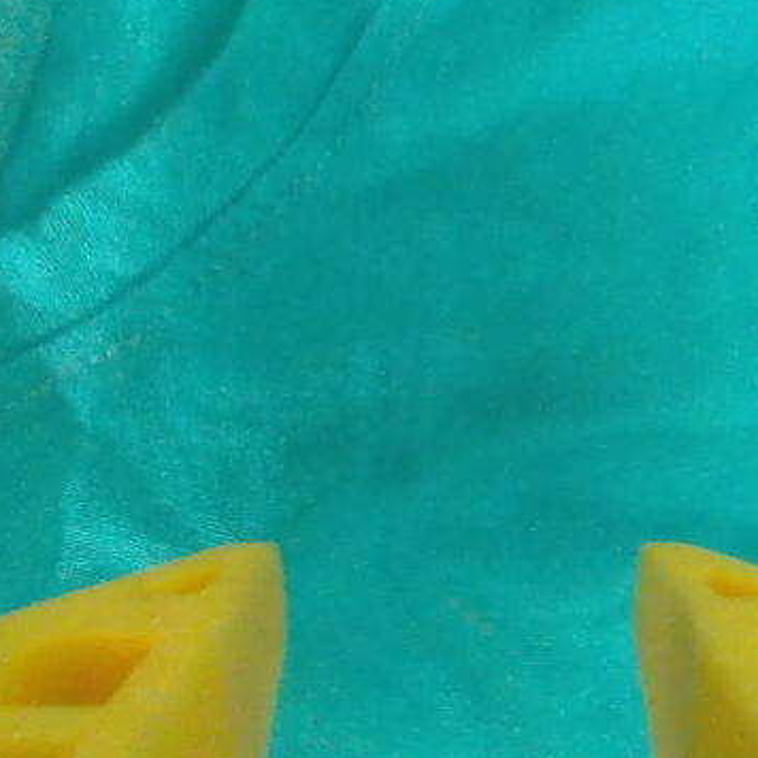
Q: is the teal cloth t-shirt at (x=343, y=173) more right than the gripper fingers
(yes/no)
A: No.
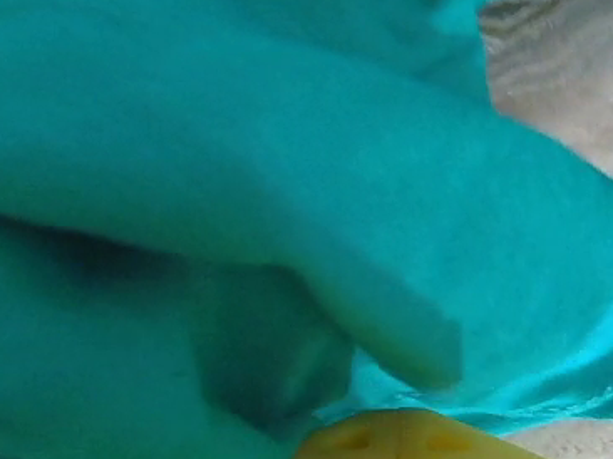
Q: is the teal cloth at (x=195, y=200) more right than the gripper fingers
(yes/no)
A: No.
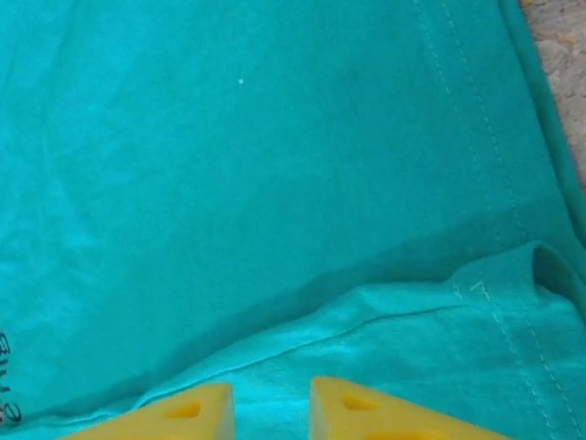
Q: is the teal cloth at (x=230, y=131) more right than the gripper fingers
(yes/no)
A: No.
